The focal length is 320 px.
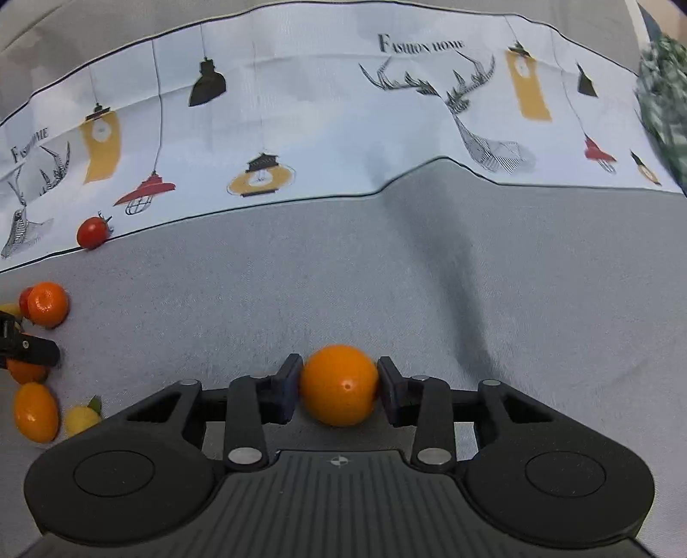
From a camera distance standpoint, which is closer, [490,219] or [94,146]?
[490,219]

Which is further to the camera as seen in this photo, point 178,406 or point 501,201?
point 501,201

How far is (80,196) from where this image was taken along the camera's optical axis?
30.0 centimetres

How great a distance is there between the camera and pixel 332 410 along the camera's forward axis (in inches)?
4.53

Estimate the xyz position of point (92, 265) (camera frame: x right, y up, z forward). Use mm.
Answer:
(-225, 21, 227)

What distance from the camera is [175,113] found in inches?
12.83

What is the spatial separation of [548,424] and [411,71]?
0.422 meters

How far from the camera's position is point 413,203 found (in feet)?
0.758

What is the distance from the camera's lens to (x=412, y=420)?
96 mm

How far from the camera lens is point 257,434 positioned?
0.217 ft

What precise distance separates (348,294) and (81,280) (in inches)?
9.22

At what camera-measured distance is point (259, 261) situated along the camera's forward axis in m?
0.217

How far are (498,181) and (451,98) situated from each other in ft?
0.447

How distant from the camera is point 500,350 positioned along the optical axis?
0.155 m

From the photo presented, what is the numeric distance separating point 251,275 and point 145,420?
14.5 cm

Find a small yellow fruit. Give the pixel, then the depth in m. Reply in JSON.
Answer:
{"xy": [82, 421], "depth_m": 0.128}

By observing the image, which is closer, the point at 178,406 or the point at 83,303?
the point at 178,406

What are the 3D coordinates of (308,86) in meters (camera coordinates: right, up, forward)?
(-0.039, 0.244, 0.332)
